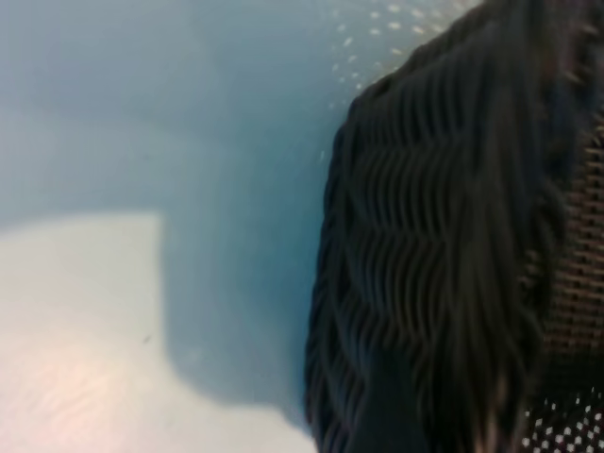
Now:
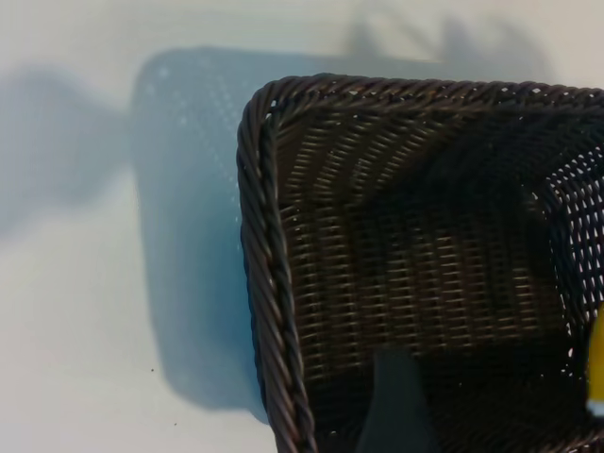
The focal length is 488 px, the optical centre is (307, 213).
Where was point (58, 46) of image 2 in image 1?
out of view
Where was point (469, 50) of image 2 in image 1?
out of view
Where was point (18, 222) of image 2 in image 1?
out of view
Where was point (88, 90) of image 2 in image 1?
out of view
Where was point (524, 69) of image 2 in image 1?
out of view
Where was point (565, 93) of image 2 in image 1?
out of view
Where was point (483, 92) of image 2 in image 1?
out of view
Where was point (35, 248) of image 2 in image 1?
out of view
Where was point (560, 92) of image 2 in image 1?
out of view
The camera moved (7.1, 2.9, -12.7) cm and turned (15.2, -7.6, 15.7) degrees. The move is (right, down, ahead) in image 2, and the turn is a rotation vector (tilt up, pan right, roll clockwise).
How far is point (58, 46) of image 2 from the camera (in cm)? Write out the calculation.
In image 1: out of view, so can't triangulate
Depth by eye ≈ 17.8 cm
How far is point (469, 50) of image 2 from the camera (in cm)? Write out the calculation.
In image 1: out of view, so can't triangulate
Depth by eye ≈ 27.4 cm
